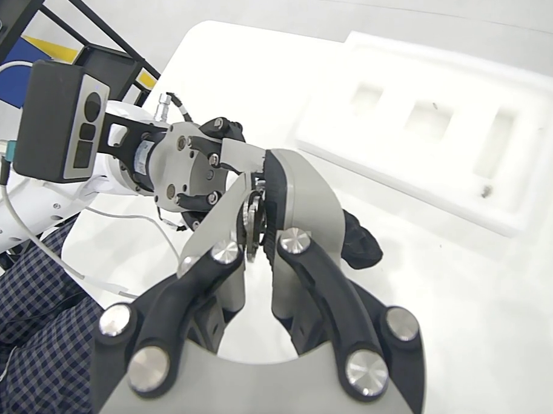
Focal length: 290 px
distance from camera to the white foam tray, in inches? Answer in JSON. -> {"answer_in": 16.8}
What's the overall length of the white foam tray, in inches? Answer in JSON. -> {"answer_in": 13.1}
